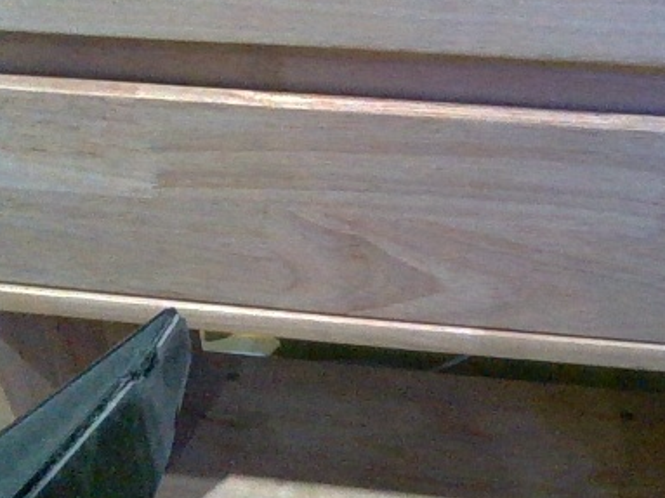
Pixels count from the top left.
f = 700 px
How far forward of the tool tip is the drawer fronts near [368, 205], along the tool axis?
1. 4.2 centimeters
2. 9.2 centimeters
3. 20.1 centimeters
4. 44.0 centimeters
3
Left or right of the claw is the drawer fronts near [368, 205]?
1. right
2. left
2
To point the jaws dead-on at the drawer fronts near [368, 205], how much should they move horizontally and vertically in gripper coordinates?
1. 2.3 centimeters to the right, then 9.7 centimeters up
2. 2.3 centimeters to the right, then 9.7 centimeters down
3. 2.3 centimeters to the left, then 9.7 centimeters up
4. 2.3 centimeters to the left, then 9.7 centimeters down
4
